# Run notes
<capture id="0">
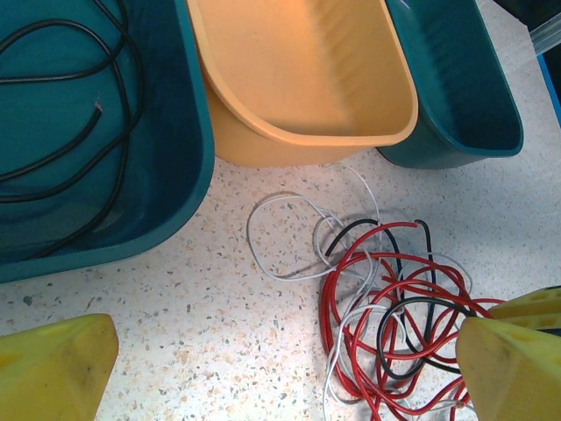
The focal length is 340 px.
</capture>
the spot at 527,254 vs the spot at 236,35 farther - the spot at 527,254
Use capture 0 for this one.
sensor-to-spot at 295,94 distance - 10.7 inches
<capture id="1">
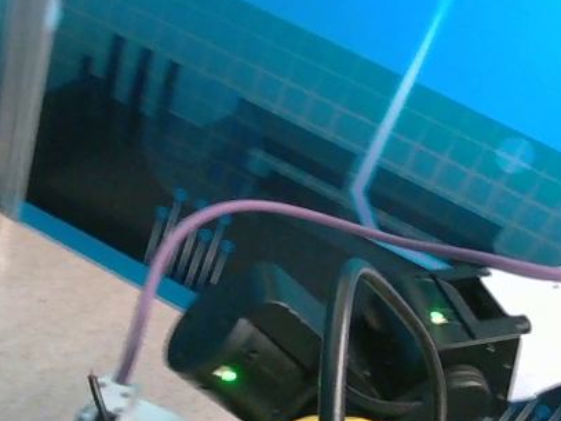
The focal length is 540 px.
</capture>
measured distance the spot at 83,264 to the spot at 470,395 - 25.7 inches
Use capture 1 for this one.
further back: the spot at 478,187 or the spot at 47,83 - the spot at 47,83
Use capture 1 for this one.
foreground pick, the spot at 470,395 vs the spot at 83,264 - the spot at 470,395
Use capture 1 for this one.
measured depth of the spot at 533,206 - 24.8 inches
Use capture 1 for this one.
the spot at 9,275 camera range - 27.9 inches
